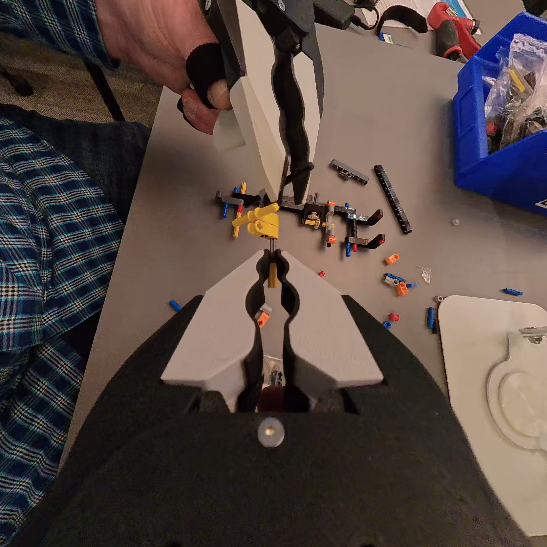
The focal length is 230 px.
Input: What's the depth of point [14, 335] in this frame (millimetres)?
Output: ~153 mm.
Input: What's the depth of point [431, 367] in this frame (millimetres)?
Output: ~251 mm.
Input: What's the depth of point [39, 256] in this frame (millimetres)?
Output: ~209 mm.
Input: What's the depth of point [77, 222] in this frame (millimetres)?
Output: ~235 mm.
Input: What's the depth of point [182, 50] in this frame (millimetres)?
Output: ~151 mm.
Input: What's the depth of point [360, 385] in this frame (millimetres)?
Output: ~63 mm.
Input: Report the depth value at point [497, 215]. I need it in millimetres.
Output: ~333 mm.
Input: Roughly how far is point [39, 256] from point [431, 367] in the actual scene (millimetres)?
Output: ~406 mm.
